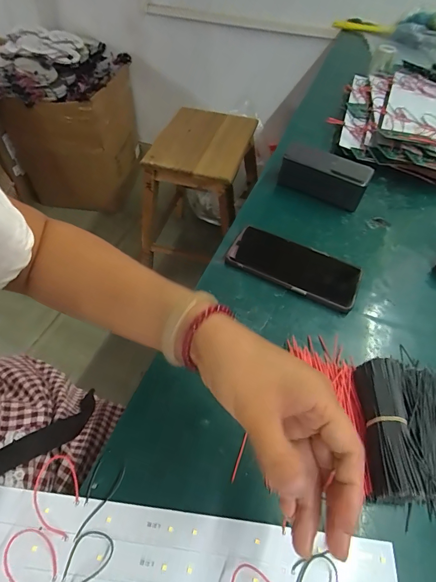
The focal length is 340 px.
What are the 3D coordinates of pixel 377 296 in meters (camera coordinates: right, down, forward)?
(0.195, 0.007, 0.417)

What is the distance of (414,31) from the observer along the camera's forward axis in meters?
0.868

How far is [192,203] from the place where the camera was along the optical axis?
1.461 meters

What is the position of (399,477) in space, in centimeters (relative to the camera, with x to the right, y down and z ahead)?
(14.4, 14.7, 27.0)

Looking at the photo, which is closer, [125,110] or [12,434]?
[12,434]

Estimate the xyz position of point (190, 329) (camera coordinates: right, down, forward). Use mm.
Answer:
(-19, 27, 235)

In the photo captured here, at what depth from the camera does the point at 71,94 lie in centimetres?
118.6

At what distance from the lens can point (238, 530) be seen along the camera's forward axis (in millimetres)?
264

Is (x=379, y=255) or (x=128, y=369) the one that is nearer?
(x=379, y=255)

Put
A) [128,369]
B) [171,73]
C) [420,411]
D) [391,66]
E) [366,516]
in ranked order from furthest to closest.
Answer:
[171,73] → [128,369] → [391,66] → [420,411] → [366,516]

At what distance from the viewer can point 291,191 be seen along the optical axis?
541mm

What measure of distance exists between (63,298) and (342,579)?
12.68 inches

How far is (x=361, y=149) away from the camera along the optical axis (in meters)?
0.579

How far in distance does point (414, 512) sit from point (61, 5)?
1837 millimetres

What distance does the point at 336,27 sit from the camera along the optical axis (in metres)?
0.974

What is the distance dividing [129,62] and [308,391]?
157.5 centimetres

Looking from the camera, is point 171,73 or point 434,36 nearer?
point 434,36

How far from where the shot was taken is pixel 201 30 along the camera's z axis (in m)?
1.146

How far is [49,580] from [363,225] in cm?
52.0

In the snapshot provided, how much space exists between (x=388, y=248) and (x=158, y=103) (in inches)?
52.16

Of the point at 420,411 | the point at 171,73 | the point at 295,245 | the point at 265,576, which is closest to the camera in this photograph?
the point at 265,576

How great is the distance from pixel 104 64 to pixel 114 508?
5.113ft

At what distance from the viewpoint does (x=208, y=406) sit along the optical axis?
319 millimetres
